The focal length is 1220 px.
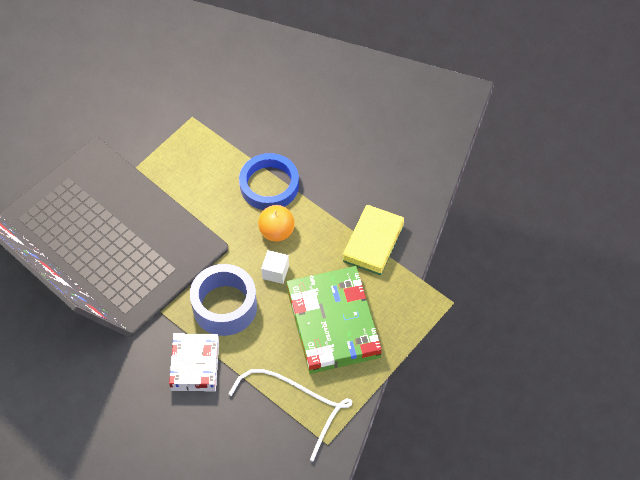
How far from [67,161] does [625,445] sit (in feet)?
4.402

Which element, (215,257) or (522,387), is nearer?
(215,257)

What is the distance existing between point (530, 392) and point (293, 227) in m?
0.928

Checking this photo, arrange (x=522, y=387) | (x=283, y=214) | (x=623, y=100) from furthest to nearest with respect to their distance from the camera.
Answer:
(x=623, y=100) > (x=522, y=387) > (x=283, y=214)

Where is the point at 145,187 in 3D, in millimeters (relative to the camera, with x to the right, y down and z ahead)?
(-294, -89, 2059)

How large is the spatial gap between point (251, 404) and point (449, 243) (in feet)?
3.674

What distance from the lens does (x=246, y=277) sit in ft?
6.321

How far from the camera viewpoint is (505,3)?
3264mm

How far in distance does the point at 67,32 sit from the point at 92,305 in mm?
633

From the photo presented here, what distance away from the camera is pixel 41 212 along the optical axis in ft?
6.673

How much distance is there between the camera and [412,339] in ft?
6.305

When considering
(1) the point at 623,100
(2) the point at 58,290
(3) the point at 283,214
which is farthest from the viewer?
(1) the point at 623,100

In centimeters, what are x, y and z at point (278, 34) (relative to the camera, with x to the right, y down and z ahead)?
(-7.6, -37.8, 224.7)

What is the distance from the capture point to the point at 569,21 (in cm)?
323.0

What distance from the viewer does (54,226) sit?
6.630 feet

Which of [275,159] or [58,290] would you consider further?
[275,159]

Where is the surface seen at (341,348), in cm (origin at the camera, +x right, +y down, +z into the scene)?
(3.3, 16.7, 188.1)

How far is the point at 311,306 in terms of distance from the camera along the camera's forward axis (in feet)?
6.294

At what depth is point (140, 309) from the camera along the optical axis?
1940 mm

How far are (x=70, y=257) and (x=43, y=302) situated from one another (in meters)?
0.085

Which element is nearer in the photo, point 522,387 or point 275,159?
point 275,159

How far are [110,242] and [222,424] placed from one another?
37.0 centimetres

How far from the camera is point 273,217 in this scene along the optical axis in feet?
6.482
